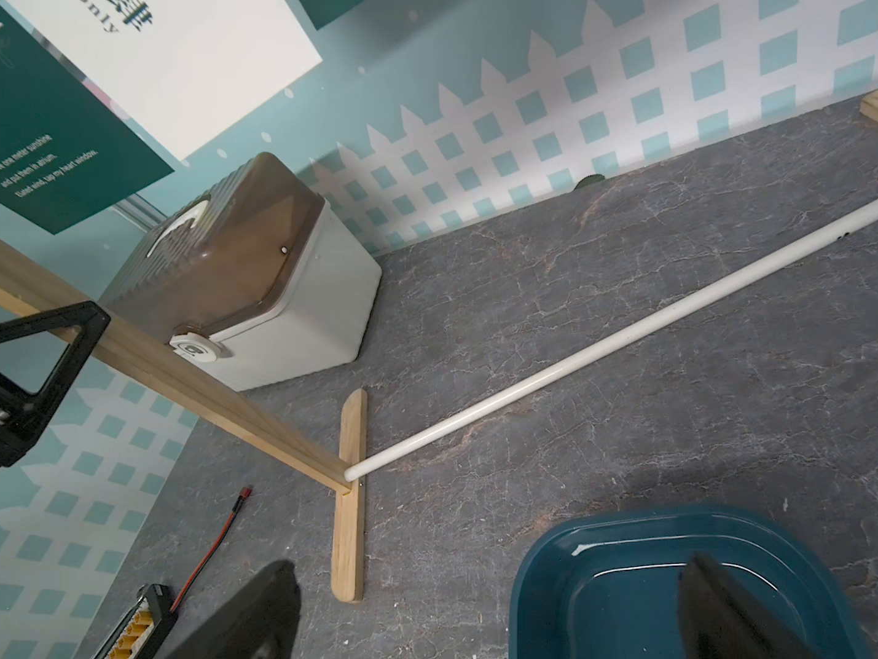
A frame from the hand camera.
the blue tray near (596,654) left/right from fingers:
7 centimeters right
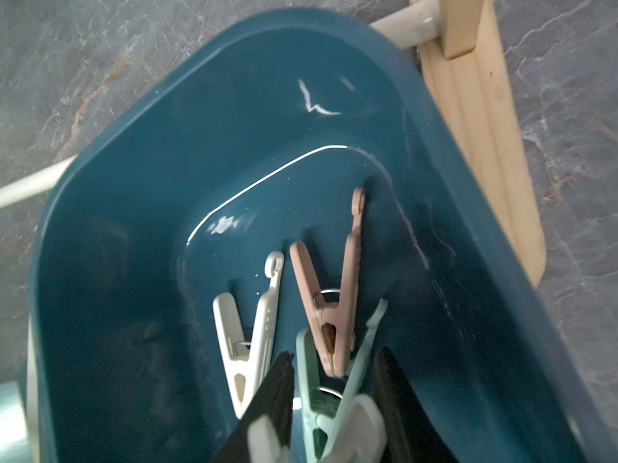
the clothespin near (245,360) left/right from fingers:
5 centimeters left
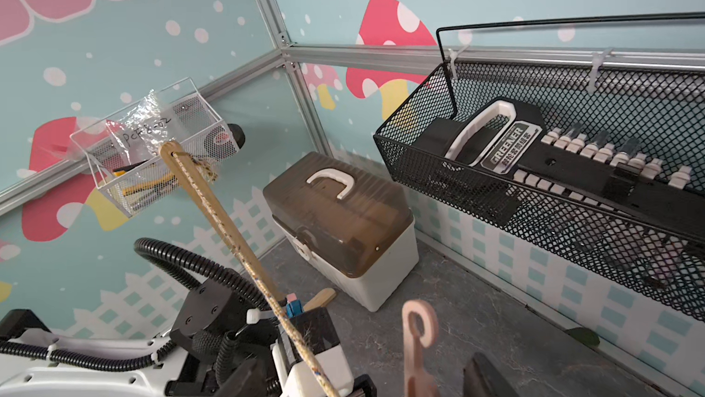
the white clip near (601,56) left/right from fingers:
23 centimeters right
